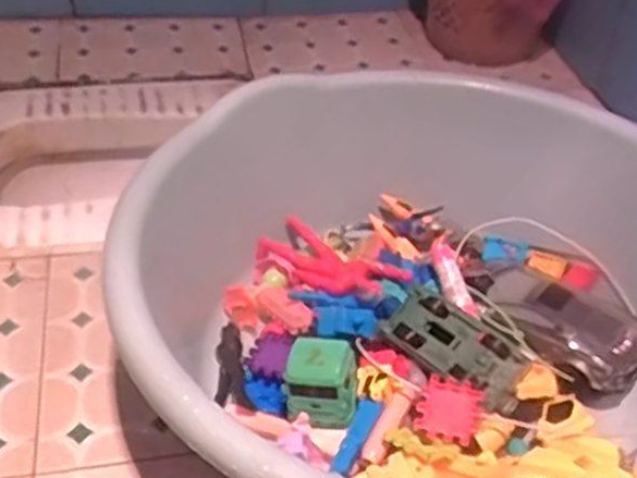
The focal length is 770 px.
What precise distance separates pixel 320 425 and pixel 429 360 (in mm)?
120

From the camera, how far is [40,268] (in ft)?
2.940

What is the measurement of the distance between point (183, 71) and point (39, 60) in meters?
0.231

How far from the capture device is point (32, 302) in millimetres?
847

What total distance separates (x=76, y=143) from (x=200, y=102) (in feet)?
0.660

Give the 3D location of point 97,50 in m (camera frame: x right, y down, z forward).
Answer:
(-0.371, -0.316, 1.308)

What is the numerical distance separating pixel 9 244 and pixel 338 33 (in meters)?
0.772

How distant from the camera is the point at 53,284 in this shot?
0.875m

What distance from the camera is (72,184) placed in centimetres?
122.4

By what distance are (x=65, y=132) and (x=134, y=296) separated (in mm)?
667

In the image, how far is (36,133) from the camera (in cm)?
116.7

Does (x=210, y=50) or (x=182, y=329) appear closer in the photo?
(x=182, y=329)

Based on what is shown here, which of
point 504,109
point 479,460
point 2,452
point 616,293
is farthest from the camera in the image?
point 504,109

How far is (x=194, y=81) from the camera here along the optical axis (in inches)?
50.17

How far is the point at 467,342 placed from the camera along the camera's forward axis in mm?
725

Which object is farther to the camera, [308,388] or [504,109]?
[504,109]

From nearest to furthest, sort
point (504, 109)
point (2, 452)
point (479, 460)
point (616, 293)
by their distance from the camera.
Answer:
point (479, 460) < point (2, 452) < point (616, 293) < point (504, 109)

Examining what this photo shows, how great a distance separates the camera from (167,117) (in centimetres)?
118.8

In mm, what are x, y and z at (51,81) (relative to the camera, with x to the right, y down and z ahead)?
(-421, -249, 1230)

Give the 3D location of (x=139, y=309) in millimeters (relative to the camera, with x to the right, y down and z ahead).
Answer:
(-134, 53, 580)

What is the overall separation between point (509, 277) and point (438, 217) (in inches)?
4.54

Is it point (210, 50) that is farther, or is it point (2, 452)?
point (210, 50)

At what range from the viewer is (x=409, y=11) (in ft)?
5.090
